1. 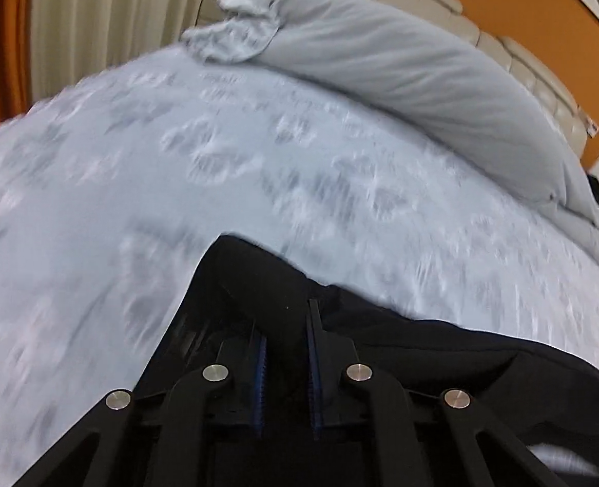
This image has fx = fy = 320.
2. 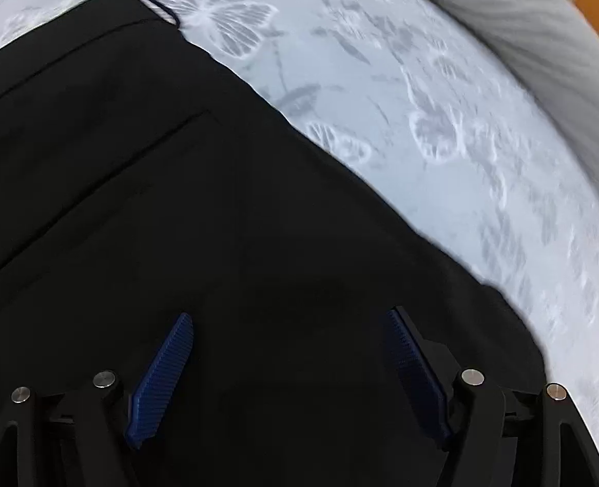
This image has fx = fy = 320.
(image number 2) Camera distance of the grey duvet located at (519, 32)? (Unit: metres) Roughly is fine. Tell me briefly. Depth: 0.45 m.
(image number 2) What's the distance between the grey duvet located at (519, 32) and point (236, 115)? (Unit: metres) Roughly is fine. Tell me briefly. That's roughly 0.70 m.
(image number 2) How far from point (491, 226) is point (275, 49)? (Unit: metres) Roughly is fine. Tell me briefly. The distance is about 0.24 m.
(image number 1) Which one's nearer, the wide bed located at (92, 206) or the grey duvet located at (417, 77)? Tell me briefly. Looks like the wide bed.
